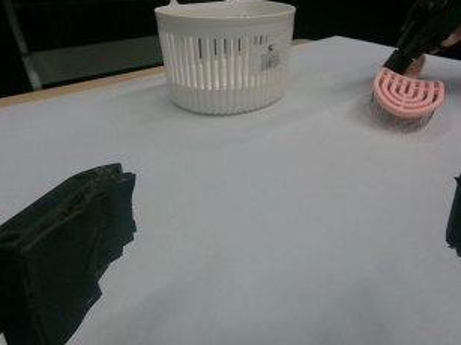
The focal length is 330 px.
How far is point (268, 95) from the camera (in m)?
0.38
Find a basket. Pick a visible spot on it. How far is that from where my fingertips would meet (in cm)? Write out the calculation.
Where the fingertips would meet: pixel (284, 186), depth ≈ 11.4 cm
Basket: pixel (224, 38), depth ≈ 31.2 cm
Forward = object depth - fingertip depth = 31.2 - 11.4 = 19.8 cm
Right of the fingertips ≈ -4.1 cm
Down from the fingertips ≈ -13.0 cm
Straight-line distance = √(forward² + right² + down²) = √(19.8² + (-4.1)² + (-13.0)²) = 24.0 cm
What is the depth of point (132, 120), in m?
0.35
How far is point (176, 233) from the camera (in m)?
0.21
